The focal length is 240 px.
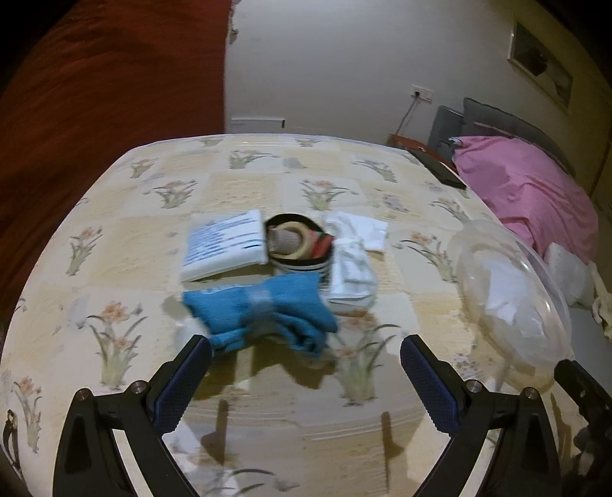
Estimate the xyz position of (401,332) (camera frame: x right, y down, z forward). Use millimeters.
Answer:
(78, 52, 181)

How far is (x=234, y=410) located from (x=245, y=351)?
0.145 ft

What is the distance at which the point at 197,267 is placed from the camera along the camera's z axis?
17.3 cm

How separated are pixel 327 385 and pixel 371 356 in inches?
1.61

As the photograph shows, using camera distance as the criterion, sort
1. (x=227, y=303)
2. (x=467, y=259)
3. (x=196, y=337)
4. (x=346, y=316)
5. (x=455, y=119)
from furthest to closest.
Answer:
(x=455, y=119), (x=467, y=259), (x=346, y=316), (x=227, y=303), (x=196, y=337)

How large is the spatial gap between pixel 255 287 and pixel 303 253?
0.056 m

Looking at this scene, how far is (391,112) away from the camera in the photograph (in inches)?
53.95

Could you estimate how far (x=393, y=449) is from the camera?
0.389 feet

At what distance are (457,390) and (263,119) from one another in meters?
1.863

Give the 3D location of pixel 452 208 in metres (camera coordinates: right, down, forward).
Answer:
(0.245, -0.104, 0.336)

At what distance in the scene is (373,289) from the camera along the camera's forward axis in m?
0.191

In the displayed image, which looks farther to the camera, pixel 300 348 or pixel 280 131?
pixel 280 131

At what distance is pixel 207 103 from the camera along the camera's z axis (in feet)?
3.474

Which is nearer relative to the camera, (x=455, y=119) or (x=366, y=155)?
(x=366, y=155)

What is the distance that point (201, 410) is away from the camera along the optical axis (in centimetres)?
12.3

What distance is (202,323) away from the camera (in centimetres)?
12.4

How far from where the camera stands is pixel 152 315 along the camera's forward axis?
6.30 inches

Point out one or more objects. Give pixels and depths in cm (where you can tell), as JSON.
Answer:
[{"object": "clear plastic bowl", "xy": [536, 294]}, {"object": "small striped container", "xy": [300, 243], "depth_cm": 19.3}, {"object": "flower-print tabletop", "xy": [237, 405], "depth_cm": 13.0}]
